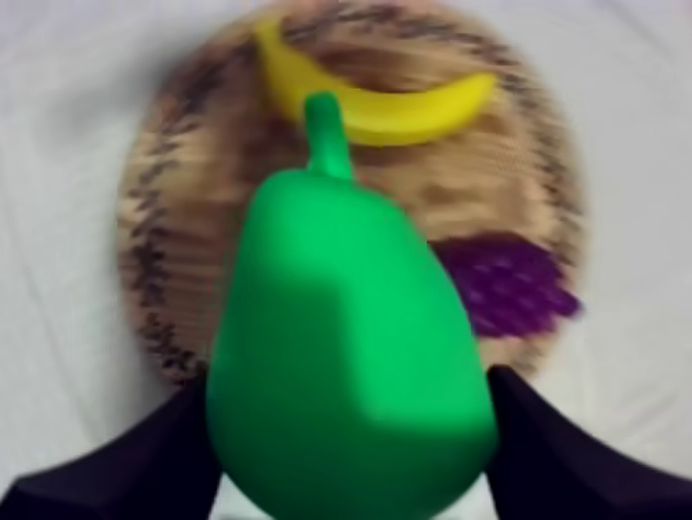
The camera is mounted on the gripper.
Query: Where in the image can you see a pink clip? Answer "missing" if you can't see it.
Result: missing
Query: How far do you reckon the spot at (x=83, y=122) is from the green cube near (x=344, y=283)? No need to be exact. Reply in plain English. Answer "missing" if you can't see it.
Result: missing
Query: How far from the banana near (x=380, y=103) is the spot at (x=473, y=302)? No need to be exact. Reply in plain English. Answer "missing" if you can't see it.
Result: Approximately 12 cm.
